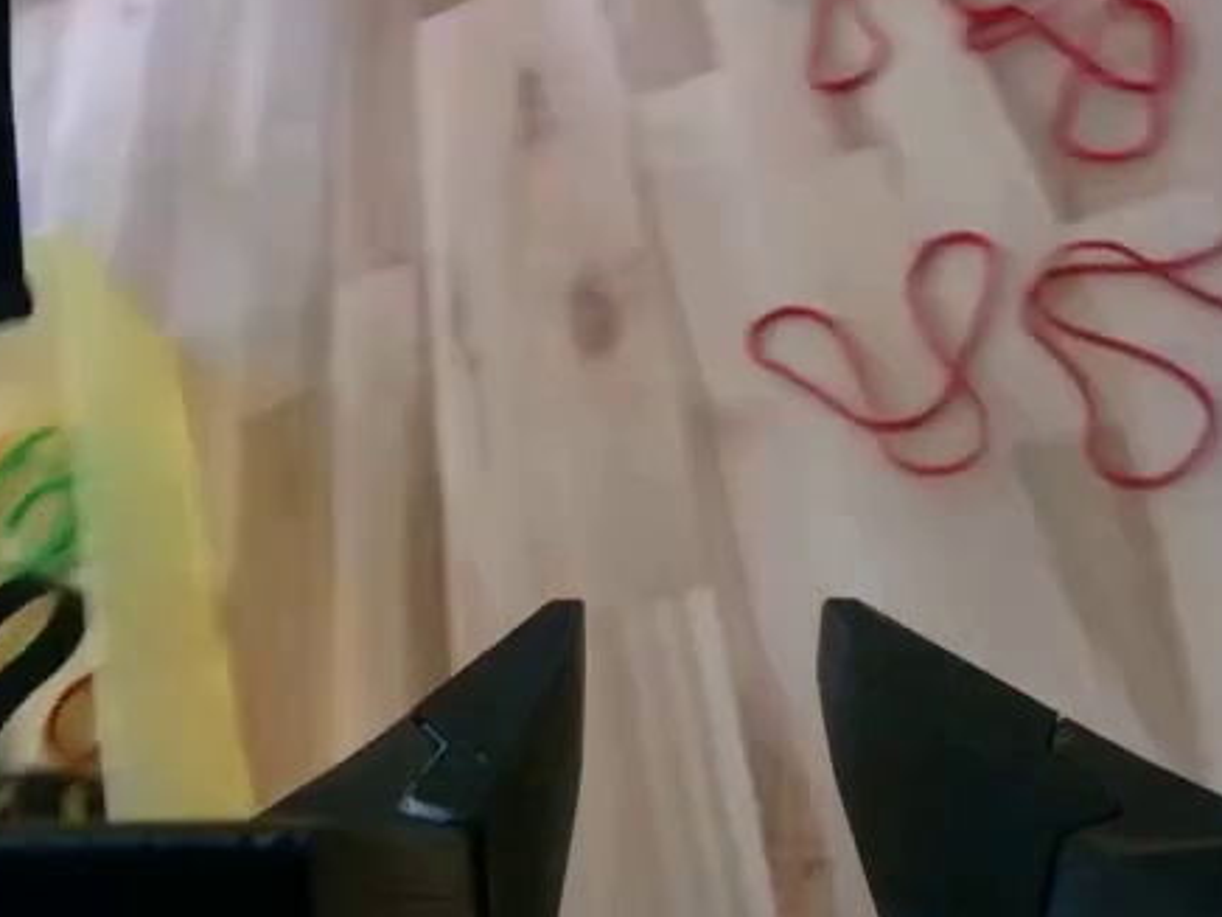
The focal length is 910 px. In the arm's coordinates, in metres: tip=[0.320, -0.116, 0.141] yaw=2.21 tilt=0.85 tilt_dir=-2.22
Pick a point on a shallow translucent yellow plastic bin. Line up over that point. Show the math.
Shallow translucent yellow plastic bin: pixel (79, 368)
Going straight down, the gripper lands at: (854, 806)
Gap right in the image: about -0.237 m
Gap up in the image: about 0.144 m
Image right, in the arm's axes = (cos(yaw), sin(yaw)) = (cos(2.21), sin(2.21)) = (-0.597, 0.803)
Image up, in the arm's axes = (-sin(yaw), cos(yaw)) = (-0.803, -0.597)
Move = gap right * image right + gap up * image up = -0.237 * (-0.597, 0.803) + 0.144 * (-0.803, -0.597) = (0.026, -0.276) m
New position = tip + move = (0.320, -0.116) + (0.026, -0.276) = (0.346, -0.392) m
Length of the move = sqrt(0.026^2 + (-0.276)^2) = 0.277 m
Lined up already (within 0.02 m)? 0.277 >= 0.02, so no
